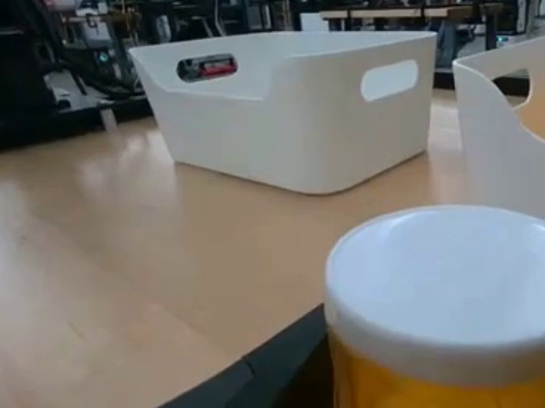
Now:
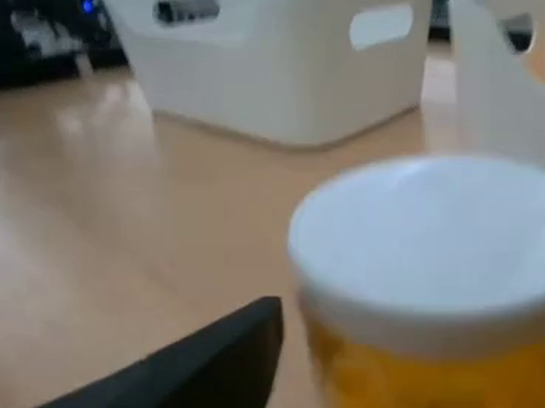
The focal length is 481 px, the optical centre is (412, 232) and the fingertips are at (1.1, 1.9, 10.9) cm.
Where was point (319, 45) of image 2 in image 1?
[333, 100]
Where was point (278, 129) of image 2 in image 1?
[294, 178]
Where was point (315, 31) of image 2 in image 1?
[328, 89]
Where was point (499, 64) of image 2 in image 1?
[499, 119]
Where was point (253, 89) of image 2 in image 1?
[271, 141]
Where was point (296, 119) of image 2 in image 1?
[310, 168]
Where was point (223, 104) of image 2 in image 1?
[242, 154]
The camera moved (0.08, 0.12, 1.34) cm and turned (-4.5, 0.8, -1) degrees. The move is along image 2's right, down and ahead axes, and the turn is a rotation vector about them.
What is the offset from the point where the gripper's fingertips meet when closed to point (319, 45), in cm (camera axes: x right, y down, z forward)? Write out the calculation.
In image 1: (333, 100)
Lens distortion: small
Corrected for the turn = (333, 100) rotated by (4.5, -0.8, 1) degrees = (327, 57)
Shift in y = 57 − 45 = 12 px
Pixels from centre = 57 − 232 = -175 px
Depth = (focal length × move down − pixels from centre × move ahead) ÷ shift = (481 × 0.12 − (-175) × 1.34) ÷ 12 = (57.72 − (-234.5)) ÷ 12 = 292.22 ÷ 12 = 24.4 cm
Right of the camera = (x − centre x) × depth ÷ focal length = (319 − 412) × 24.4 ÷ 481 = -4.7 cm
Down from the camera = (y − centre y) × depth ÷ focal length = (45 − 232) × 24.4 ÷ 481 = -9.5 cm
Offset = (right, down, depth) − fingertips = (-4.7, -9.5, 24.4) − (1.1, 1.9, 10.9) = (-5.8, -11.4, 13.5) cm
Would closing now pinch that exact spot? no
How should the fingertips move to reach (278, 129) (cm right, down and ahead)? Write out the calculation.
In image 1: (294, 178)
Lens distortion: small
Corrected for the turn = (294, 178) rotated by (4.5, -0.8, 1) degrees = (287, 137)
Shift in x = 287 − 278 = 9 px, too small to triangulate
Depth by eye ≈ 27.4 cm
Right of the camera = (x − centre x) × depth ÷ focal length = (278 − 412) × 27.4 ÷ 481 = -7.6 cm
Down from the camera = (y − centre y) × depth ÷ focal length = (129 − 232) × 27.4 ÷ 481 = -5.9 cm
Offset = (right, down, depth) − fingertips = (-7.6, -5.9, 27.4) − (1.1, 1.9, 10.9) = (-8.7, -7.8, 16.5) cm
Would closing now pinch that exact spot? no
